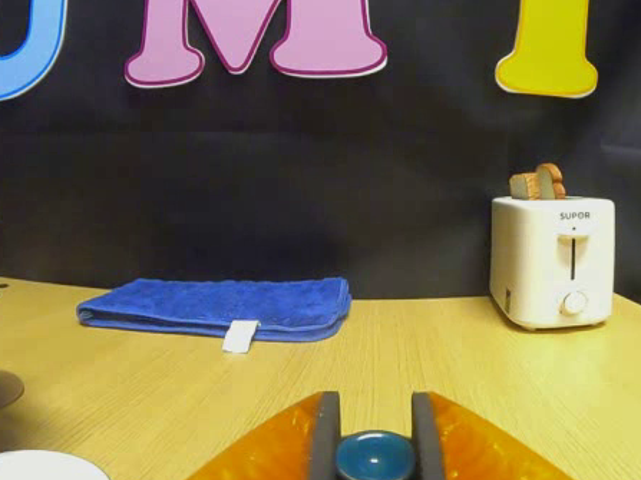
### Quick one: depth of the spot at pixel <5, 350>?
1: 12.0 cm 2: 45.4 cm 3: 88.1 cm 4: 23.4 cm
2

### Tell me whether the spot at pixel <309, 250> is closer to the camera than the spot at pixel <409, 336>.
1: No 2: Yes
1

### ok so the spot at pixel <392, 368> and the spot at pixel <128, 420>, which one is further away from the camera in this shot
1: the spot at pixel <392, 368> 2: the spot at pixel <128, 420>
1

### Find the distance between the spot at pixel <119, 420> and the camera.
1: 33.0 cm 2: 52.7 cm
1

